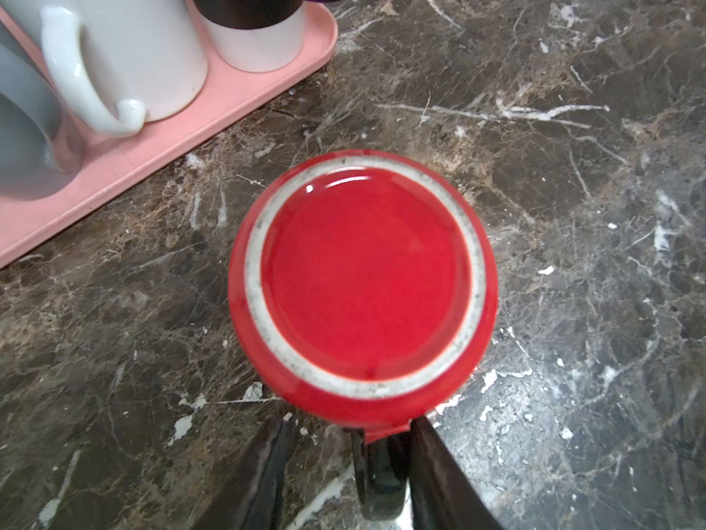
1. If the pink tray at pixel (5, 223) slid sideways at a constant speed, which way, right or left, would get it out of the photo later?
right
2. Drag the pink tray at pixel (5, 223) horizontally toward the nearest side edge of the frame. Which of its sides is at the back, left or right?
right
